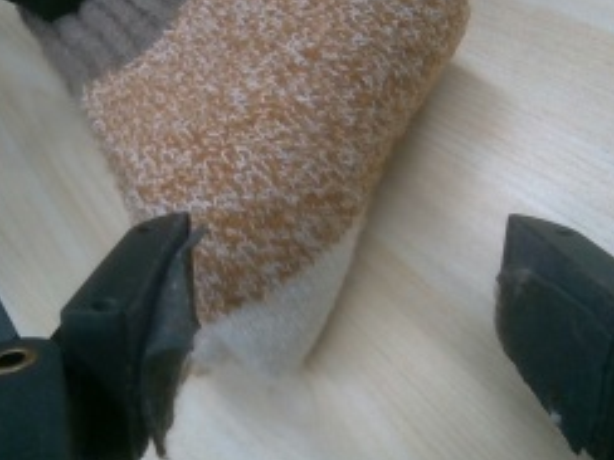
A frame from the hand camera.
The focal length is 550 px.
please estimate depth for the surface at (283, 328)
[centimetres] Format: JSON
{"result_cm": 11.8}
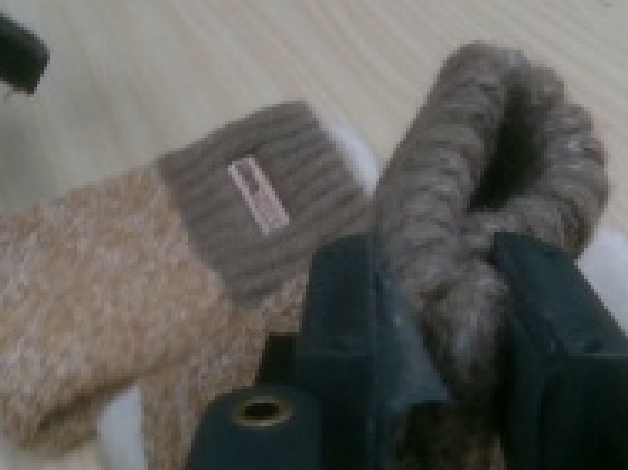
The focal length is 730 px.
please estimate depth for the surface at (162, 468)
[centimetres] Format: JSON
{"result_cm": 20.7}
